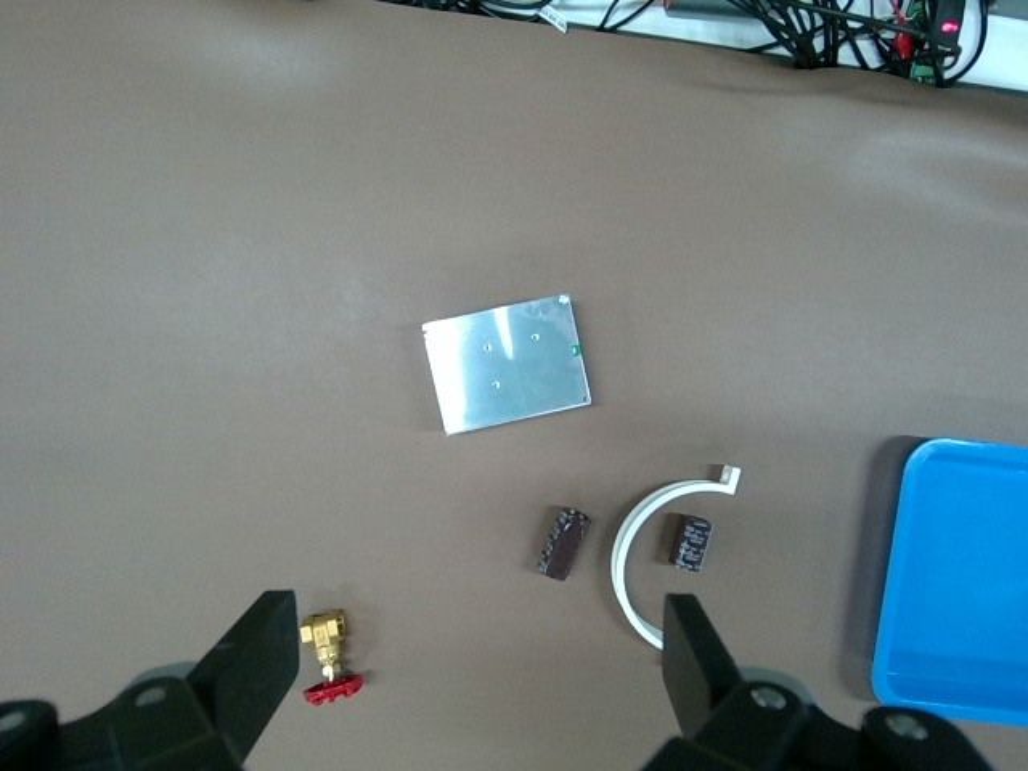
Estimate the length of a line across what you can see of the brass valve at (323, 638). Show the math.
Real size ≈ 6.1 cm
Edges: (320, 615), (331, 681)
Apparent size = √((331 - 320)² + (681 - 615)²) = 67 px
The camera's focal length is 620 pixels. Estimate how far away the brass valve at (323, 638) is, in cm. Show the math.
Distance = focal length · real size / apparent size = 620 · 6.1 / 67 = 56.4 cm
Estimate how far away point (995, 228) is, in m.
0.60
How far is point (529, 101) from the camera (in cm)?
57.1
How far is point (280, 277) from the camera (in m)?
0.57
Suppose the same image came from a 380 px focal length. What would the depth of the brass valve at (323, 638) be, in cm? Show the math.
Distance = focal length · real size / apparent size = 380 · 6.1 / 67 = 34.6 cm
